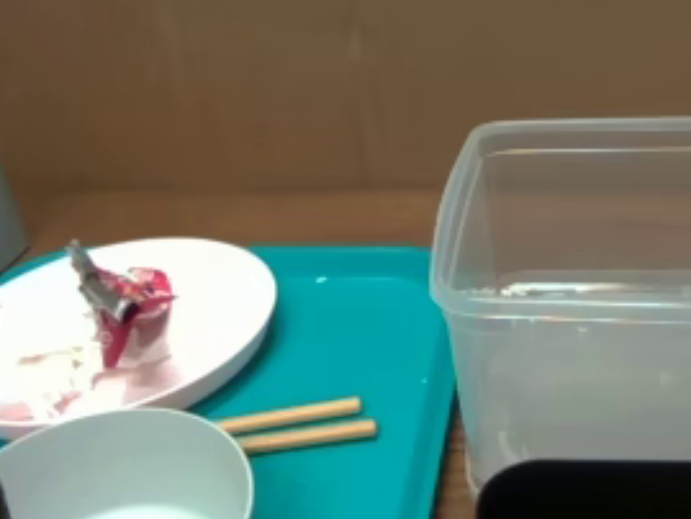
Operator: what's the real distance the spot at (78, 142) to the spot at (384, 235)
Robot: 28.4 cm.
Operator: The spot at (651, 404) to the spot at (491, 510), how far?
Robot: 7.0 cm.
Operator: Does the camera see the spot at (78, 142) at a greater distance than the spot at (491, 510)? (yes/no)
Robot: Yes.
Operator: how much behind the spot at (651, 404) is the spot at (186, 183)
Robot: 38.9 cm.
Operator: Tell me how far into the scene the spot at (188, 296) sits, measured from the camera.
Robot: 49.9 cm.
